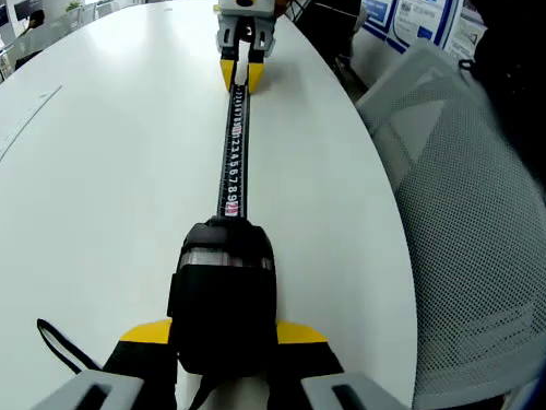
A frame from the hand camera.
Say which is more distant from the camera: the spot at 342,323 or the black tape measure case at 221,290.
The spot at 342,323
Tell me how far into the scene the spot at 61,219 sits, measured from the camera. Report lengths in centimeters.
14.9 cm
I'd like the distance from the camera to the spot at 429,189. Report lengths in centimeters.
25.6 cm
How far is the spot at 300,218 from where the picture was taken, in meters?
0.206 m
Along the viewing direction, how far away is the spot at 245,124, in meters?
0.253 m
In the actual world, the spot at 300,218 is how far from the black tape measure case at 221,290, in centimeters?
13.5 cm
